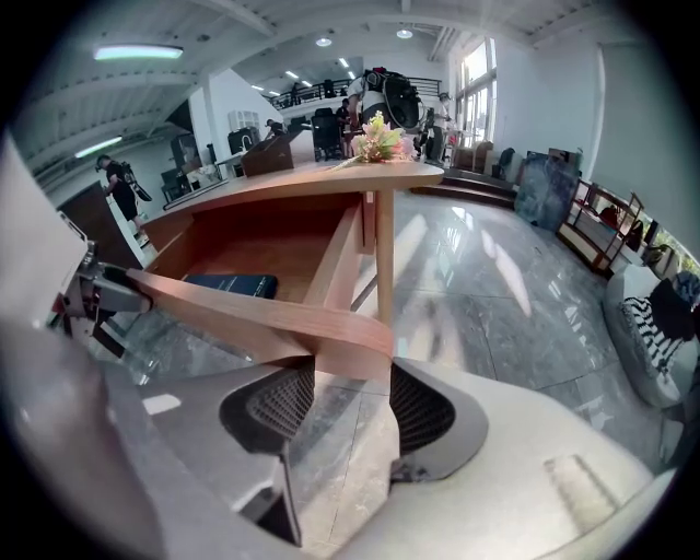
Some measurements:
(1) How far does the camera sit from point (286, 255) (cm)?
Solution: 19.5 centimetres
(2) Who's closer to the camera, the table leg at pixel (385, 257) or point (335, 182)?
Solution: Point (335, 182)
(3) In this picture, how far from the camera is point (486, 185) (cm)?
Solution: 171.9 centimetres
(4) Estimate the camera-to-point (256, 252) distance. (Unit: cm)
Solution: 20.8 centimetres
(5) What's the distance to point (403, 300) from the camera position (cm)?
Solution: 59.8 centimetres
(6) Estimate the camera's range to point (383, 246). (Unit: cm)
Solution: 27.1 centimetres
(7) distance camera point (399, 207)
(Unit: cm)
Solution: 141.6 centimetres
